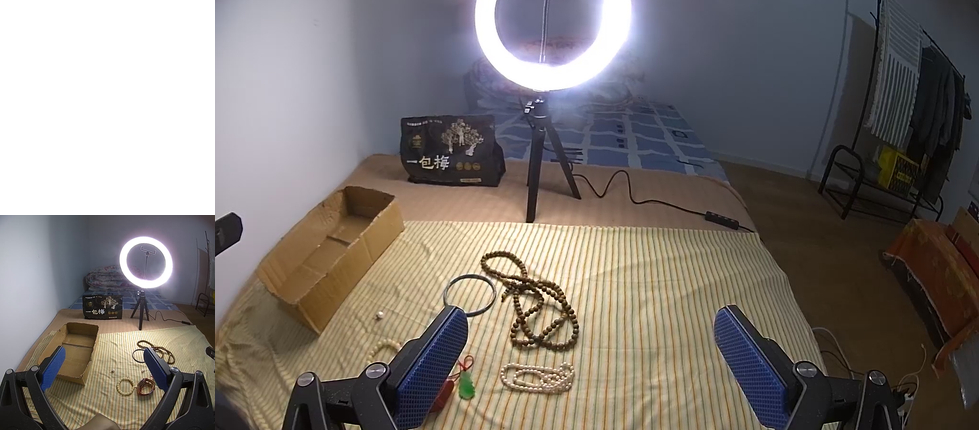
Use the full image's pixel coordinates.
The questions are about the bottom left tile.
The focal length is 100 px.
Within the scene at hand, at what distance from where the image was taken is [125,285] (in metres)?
1.211

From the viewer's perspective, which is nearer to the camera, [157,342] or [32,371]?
[32,371]

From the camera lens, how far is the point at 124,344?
43.1 centimetres

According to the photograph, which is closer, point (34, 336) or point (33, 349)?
point (33, 349)

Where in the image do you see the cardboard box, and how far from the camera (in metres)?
[72, 347], 0.402 metres

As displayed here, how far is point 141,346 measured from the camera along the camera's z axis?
0.408 metres

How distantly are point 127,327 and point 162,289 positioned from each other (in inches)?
61.18

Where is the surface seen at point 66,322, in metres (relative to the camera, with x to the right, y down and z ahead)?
(-0.249, 0.000, 0.587)

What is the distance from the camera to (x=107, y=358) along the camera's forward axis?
36.8cm

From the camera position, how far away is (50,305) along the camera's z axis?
0.587 metres

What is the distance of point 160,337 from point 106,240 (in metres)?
1.514

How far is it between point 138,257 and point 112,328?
1435 millimetres

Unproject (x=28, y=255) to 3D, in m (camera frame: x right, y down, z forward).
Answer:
(-0.389, -0.332, 0.306)

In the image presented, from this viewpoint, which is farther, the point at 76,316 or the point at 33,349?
the point at 76,316

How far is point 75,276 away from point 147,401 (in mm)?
1106

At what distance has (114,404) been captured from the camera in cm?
21.8

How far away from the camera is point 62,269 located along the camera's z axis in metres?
0.667

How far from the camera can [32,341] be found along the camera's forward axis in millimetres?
417
